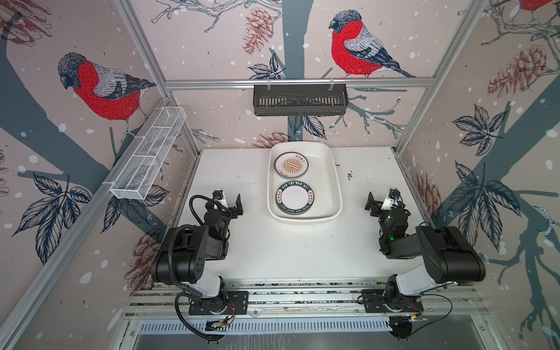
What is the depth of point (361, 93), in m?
1.02
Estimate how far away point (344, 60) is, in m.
0.91
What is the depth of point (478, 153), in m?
0.73
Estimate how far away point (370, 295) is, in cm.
75.5
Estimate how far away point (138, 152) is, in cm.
75.4
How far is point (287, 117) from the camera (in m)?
1.12
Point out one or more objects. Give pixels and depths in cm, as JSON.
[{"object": "orange sunburst plate", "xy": [289, 165], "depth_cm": 113.3}, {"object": "black hanging wire basket", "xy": [268, 100], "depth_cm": 95.6}, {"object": "horizontal aluminium frame bar", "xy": [297, 83], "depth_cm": 92.7}]
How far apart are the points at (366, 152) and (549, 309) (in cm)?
85.6
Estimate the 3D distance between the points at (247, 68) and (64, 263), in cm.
86.1
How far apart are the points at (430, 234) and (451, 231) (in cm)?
5.7
